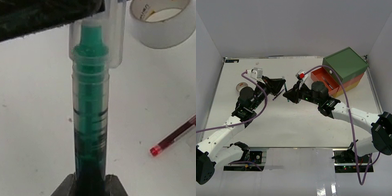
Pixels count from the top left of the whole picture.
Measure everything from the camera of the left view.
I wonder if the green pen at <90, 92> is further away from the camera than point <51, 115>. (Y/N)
N

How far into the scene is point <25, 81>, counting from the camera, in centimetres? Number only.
56.0

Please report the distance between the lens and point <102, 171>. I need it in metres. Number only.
0.113

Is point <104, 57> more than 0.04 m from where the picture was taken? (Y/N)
Y

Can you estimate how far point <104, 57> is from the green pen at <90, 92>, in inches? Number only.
0.4

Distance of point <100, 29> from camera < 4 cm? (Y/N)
N

